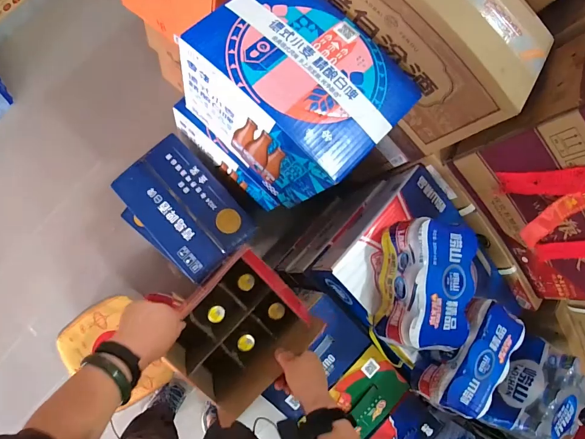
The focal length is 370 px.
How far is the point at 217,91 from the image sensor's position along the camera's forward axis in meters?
0.509

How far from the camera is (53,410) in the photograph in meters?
0.262

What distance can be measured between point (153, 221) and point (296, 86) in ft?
1.443

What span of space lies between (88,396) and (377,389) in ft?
1.829

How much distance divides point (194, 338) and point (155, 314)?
0.292 m

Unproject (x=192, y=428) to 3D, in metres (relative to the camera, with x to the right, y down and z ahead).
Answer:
(-0.278, 0.617, 0.951)

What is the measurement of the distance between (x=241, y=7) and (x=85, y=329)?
0.820m

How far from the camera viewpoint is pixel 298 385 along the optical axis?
1.596 ft

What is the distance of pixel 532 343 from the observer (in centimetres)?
65.0

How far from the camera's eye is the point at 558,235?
51.8 cm

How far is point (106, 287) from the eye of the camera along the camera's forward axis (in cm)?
107.4

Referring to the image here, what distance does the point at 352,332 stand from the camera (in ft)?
2.221

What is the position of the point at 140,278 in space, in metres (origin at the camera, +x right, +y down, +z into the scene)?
(-0.474, 0.182, 1.094)

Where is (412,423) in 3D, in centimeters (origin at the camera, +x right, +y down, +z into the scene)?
(27.5, 41.4, 68.2)

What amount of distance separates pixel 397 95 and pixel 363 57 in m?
0.070

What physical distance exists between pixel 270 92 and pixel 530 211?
46.2cm

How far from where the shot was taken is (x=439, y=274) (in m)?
0.525

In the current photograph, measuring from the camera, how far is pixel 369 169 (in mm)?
886
